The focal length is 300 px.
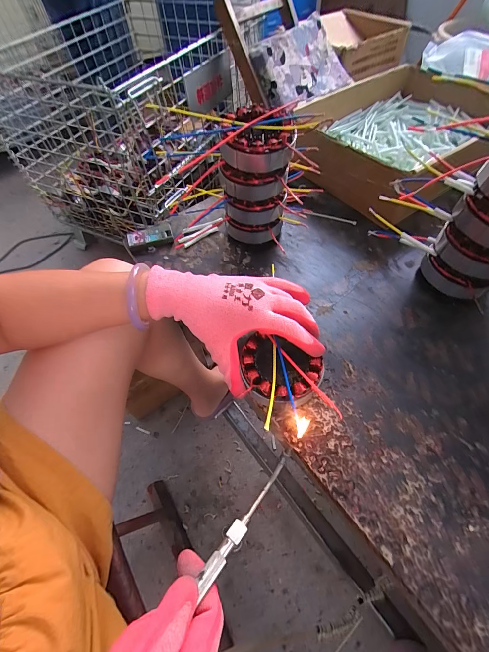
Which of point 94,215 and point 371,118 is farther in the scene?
point 94,215

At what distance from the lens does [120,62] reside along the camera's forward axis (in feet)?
4.58

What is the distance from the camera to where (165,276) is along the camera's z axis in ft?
0.96

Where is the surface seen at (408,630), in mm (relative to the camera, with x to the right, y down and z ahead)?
(275, 510, 498)

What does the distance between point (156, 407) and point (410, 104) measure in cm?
93.0

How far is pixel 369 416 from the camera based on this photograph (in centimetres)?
31.1

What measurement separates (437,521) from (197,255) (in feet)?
1.34

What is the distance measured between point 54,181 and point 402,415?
4.292 feet

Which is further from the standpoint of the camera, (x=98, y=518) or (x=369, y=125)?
(x=369, y=125)

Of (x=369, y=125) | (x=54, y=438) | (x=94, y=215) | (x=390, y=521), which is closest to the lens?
(x=390, y=521)

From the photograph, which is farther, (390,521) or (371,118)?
(371,118)

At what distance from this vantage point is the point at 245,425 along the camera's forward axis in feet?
2.32

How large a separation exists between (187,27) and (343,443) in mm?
1795

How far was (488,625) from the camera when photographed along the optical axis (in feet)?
0.73

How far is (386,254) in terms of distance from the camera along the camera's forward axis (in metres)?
0.43

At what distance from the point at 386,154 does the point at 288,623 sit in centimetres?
92.7

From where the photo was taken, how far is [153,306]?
289 mm

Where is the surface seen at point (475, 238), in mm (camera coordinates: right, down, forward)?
(246, -93, 316)

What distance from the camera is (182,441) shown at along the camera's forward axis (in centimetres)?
84.3

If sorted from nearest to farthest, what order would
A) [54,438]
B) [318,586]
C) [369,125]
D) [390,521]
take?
1. [390,521]
2. [54,438]
3. [369,125]
4. [318,586]

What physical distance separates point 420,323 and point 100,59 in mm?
1586

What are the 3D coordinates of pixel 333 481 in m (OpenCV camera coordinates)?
(0.083, 0.145, 0.278)

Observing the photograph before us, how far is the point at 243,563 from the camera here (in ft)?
2.26
